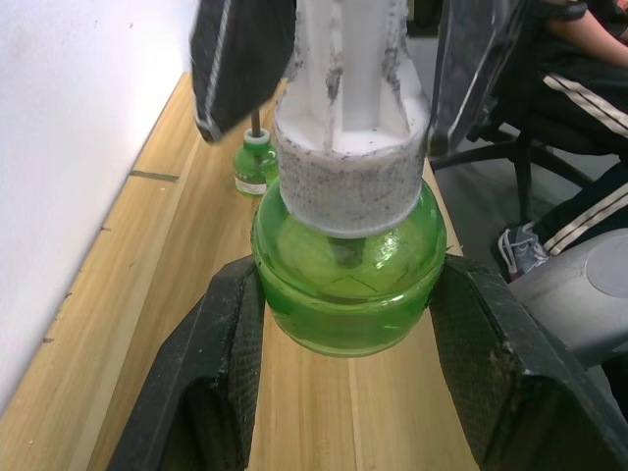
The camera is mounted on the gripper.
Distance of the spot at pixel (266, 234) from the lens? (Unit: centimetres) Along the camera's viewing axis, the spot at pixel (266, 234) is 7.9 cm out.
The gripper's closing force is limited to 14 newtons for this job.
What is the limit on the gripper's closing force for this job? The gripper's closing force is limited to 14 newtons.
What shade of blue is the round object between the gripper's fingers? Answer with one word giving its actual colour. Green
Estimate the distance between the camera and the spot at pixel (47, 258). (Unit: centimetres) Seen from the camera, the spot at pixel (47, 258) lies at a depth of 24.7 cm.
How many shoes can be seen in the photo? One
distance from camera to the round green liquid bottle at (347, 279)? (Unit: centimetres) The image puts the round green liquid bottle at (347, 279) at a depth of 7.2 cm.
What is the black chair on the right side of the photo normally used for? Sitting on
